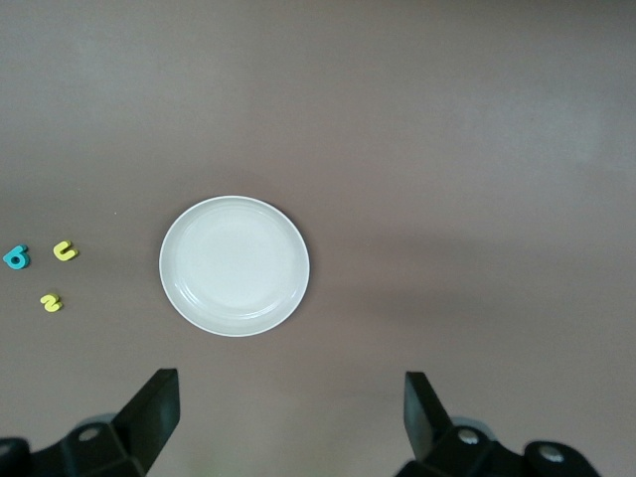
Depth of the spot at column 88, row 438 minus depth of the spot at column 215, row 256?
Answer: -43.1 centimetres
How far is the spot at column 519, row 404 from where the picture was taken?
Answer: 62.3 centimetres
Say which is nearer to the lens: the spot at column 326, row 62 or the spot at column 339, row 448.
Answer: the spot at column 326, row 62
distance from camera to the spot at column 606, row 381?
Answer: 62.3 centimetres
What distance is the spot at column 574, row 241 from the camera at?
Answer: 56.0 centimetres
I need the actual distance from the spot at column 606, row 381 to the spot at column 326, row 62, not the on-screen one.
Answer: 66.3 centimetres
